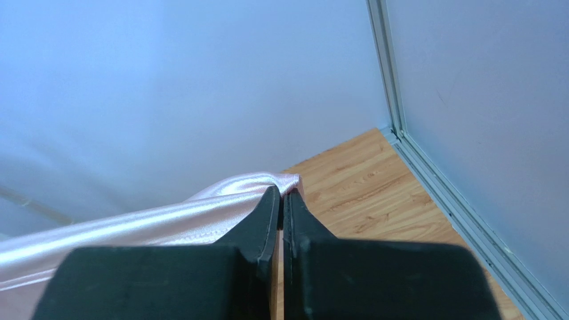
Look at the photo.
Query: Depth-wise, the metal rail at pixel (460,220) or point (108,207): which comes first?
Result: the metal rail at pixel (460,220)
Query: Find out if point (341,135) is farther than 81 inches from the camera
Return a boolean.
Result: false
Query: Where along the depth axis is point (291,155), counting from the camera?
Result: 85.0 centimetres
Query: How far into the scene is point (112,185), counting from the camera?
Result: 78.4 centimetres
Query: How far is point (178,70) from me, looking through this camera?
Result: 62.2 centimetres
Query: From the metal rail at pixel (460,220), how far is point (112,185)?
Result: 86.3 centimetres
